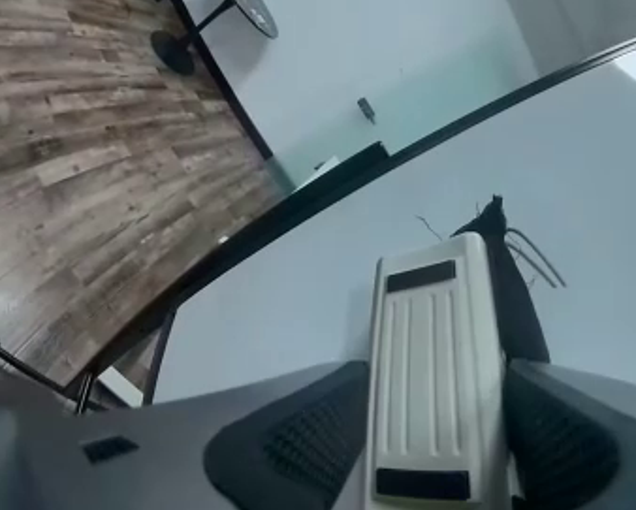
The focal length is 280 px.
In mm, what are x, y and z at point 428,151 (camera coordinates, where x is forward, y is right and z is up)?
(225, 91, 91)

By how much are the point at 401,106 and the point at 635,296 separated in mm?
2236

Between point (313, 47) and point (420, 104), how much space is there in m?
0.917

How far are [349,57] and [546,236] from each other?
7.411 ft

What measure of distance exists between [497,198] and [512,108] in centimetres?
11.9

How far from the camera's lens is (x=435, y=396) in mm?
84

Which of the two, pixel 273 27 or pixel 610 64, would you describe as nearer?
pixel 610 64

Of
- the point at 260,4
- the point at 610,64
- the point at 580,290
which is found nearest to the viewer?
the point at 580,290

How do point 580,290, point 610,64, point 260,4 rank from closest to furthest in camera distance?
point 580,290 → point 610,64 → point 260,4

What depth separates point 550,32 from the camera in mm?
1364

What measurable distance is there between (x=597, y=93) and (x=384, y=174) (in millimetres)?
200

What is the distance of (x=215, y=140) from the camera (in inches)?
77.80

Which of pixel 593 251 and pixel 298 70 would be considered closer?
pixel 593 251

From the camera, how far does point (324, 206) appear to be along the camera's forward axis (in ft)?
0.900

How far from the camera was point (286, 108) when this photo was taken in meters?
2.132

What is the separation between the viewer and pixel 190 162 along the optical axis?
1.718 m

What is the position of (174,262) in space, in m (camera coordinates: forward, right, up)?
(1.359, -0.658, -0.039)

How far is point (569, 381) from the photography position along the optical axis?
5.5cm

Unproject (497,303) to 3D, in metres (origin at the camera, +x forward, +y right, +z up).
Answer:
(0.086, 0.061, -0.019)

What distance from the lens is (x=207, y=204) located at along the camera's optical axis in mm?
1697

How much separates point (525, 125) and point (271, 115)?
2309 millimetres

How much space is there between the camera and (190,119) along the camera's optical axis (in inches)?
72.87

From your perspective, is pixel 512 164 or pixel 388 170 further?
pixel 388 170
